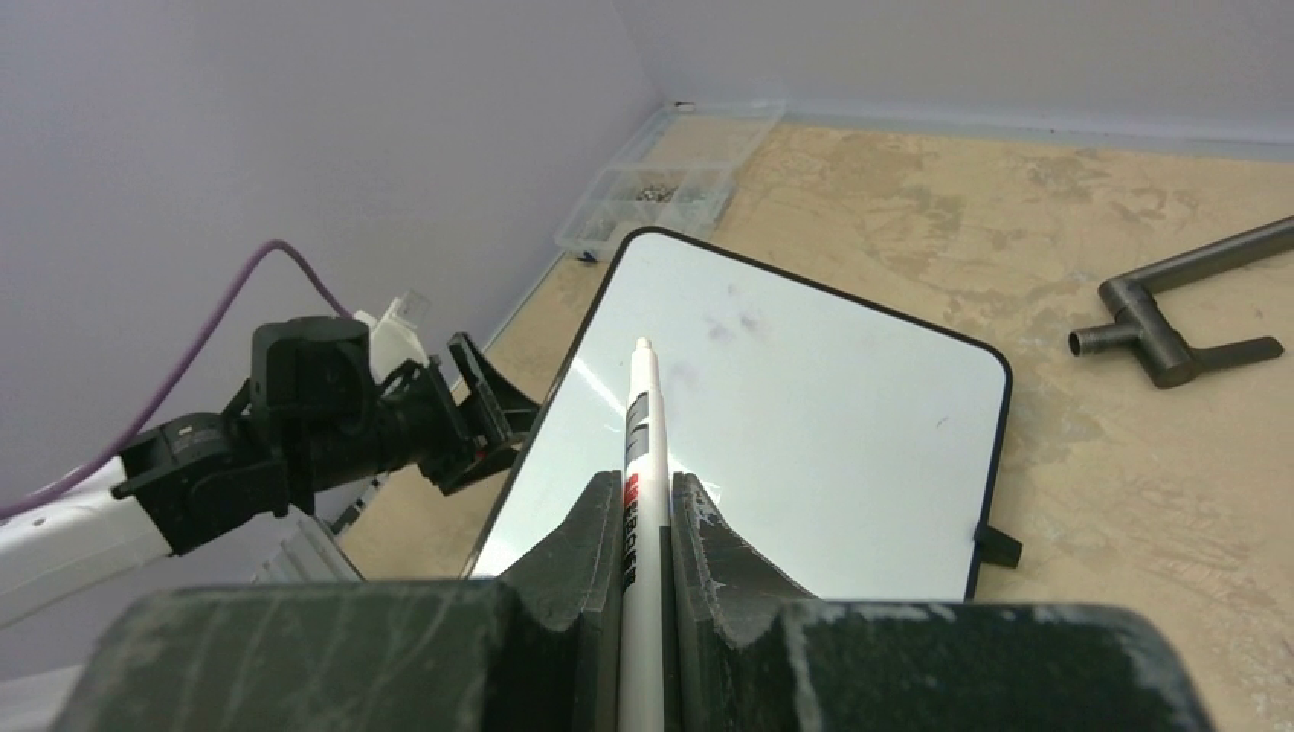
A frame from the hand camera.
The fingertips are 36.4 centimetres off the table.
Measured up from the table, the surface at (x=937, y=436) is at 5.3 centimetres.
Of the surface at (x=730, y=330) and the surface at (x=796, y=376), the surface at (x=730, y=330) is higher.
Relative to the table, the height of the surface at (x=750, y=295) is 13.7 centimetres.
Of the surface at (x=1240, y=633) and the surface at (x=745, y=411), the surface at (x=745, y=411) is higher.
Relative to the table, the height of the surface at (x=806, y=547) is 8.6 centimetres.
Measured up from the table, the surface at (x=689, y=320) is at 15.5 centimetres.
